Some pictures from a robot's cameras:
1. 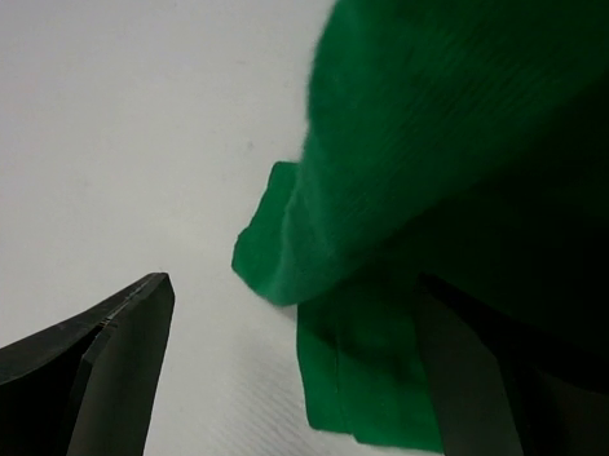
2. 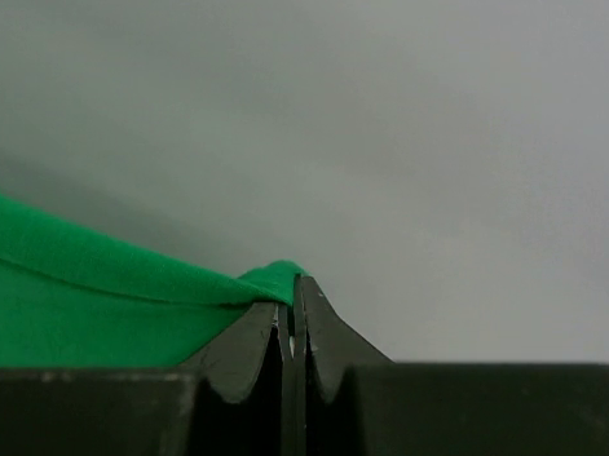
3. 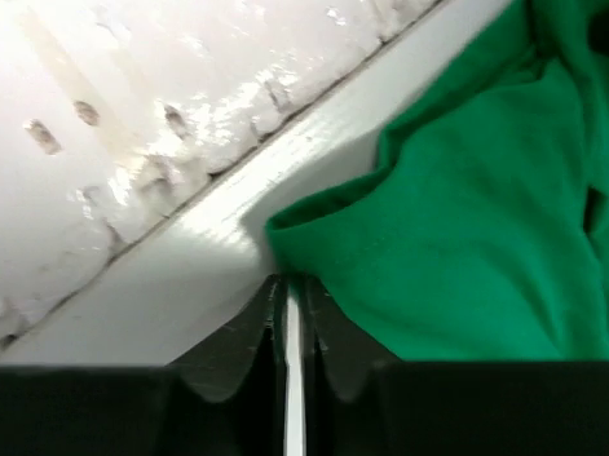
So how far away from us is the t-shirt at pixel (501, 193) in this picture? around 7.3 in
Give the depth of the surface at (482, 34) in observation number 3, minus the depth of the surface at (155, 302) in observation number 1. 1.6 in
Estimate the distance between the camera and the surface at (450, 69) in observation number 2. around 11.4 in
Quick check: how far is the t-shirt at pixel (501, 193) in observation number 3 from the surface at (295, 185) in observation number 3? around 3.3 in
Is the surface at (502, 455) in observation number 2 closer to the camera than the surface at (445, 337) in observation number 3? yes
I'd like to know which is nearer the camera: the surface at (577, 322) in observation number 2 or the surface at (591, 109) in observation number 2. the surface at (591, 109) in observation number 2
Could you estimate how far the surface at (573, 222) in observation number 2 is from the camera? around 12.9 in
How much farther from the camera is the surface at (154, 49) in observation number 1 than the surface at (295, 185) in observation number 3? 5.2 in
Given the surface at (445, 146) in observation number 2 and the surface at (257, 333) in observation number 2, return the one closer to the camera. the surface at (257, 333) in observation number 2
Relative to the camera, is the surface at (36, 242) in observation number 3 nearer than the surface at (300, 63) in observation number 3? yes
